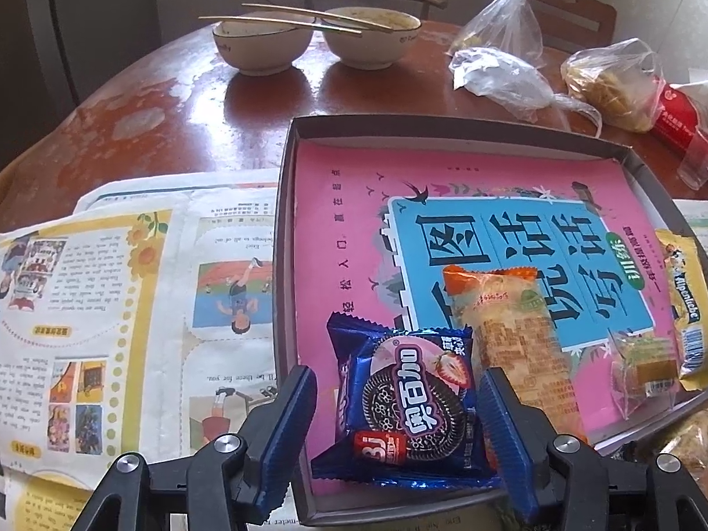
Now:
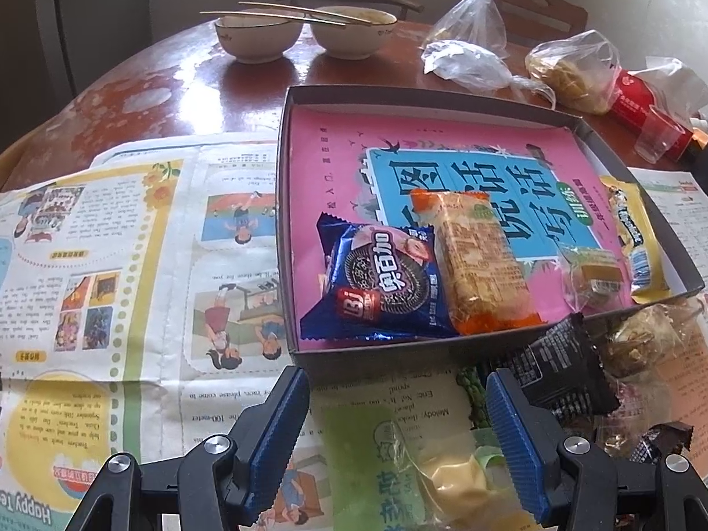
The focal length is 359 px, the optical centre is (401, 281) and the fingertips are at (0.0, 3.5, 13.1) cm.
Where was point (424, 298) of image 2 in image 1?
[459, 440]
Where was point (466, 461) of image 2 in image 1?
out of view
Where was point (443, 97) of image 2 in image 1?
[478, 127]
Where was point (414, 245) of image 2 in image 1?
[448, 364]
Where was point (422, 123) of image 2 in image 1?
[454, 159]
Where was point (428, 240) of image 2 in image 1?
[465, 353]
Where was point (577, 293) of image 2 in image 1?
[627, 394]
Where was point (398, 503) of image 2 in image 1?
out of view
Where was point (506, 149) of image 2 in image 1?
[551, 190]
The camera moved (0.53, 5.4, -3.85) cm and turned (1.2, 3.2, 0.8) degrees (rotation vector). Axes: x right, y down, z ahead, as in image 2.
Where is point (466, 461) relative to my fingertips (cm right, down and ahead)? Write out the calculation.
In image 1: out of view, so can't triangulate
Estimated depth: about 12.7 cm
Right of the camera: about 2.6 cm
Down from the camera: about 7.1 cm
From the fingertips = (right, down, depth) - fingertips = (2.6, 7.1, 12.7) - (0.0, 3.5, 13.1) = (2.6, 3.6, -0.4) cm
Between the fingers? no
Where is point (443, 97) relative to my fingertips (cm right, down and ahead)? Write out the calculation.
In image 1: (478, 127)
Lens distortion: too large to triangulate
Estimated depth: about 29.3 cm
Right of the camera: about 3.8 cm
Down from the camera: about -16.5 cm
From the fingertips = (right, down, depth) - fingertips = (3.8, -16.5, 29.3) - (0.0, 3.5, 13.1) = (3.8, -20.0, 16.2) cm
Between the fingers? no
